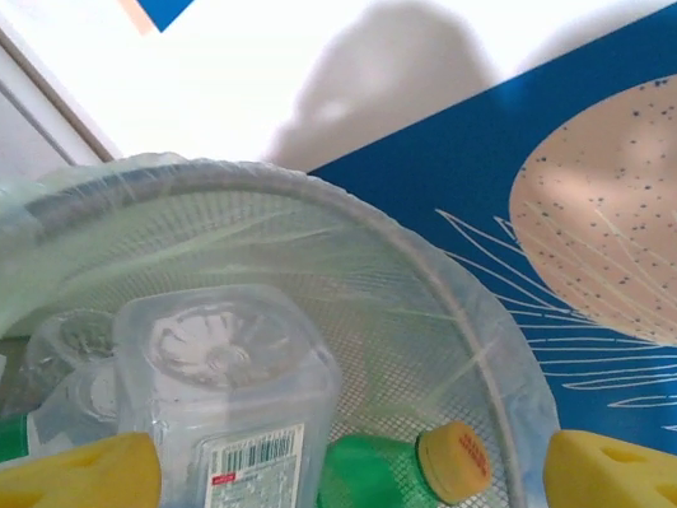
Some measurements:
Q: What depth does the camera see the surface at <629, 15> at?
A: Roughly 215 mm.
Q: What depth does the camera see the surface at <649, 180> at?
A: Roughly 254 mm.
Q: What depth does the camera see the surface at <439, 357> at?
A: Roughly 222 mm.
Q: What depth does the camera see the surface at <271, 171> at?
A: Roughly 152 mm.
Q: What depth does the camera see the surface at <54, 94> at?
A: Roughly 393 mm.
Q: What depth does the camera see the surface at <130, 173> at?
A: Roughly 119 mm.
